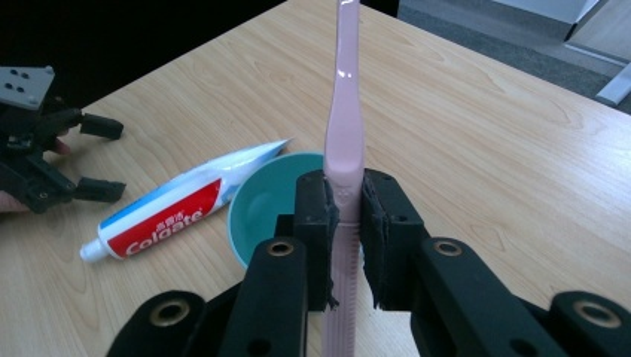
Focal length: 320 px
spatial distance the surface at (95, 66) to the surface at (280, 79)	20.1 inches
deeper of the surface at (532, 20) and the surface at (76, 128)	The surface at (532, 20)
greater camera distance (the surface at (95, 66), the surface at (286, 195))	The surface at (95, 66)
nearer the camera, the surface at (603, 101) or the surface at (404, 264)	The surface at (404, 264)
camera range to the surface at (280, 79)	16.6 inches
